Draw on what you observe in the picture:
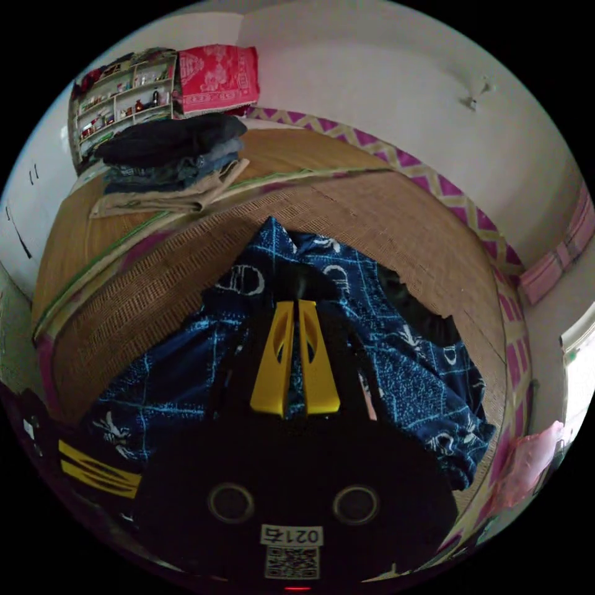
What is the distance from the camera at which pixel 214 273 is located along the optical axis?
0.993ft

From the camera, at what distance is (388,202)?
67.5 cm

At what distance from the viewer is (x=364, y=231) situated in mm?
484

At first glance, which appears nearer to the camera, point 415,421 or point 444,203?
point 415,421

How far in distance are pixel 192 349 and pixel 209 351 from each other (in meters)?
0.027

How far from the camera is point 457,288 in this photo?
19.24 inches

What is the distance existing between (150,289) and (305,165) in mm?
797

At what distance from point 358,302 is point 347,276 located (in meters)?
0.062

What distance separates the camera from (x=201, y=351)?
9.05 inches

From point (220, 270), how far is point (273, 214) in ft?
0.724

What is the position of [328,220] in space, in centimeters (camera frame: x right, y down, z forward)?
(8.2, -23.4, 46.4)

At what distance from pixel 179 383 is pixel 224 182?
49.7 cm

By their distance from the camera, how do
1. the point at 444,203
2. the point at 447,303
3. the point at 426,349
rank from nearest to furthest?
the point at 426,349, the point at 447,303, the point at 444,203

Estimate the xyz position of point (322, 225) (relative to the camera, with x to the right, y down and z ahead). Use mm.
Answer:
(63, -208, 445)

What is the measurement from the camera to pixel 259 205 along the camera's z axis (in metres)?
0.431

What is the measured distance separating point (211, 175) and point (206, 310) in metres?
0.368

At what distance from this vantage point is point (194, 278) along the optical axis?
0.950 ft

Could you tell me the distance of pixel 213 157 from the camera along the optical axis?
305 mm

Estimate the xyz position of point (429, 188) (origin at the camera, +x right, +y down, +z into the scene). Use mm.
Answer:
(1230, -1079, 1171)

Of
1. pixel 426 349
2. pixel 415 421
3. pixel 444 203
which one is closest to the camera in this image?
pixel 415 421

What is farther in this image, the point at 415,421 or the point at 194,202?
the point at 194,202

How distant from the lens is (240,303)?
0.264m

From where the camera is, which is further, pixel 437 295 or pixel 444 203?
pixel 444 203
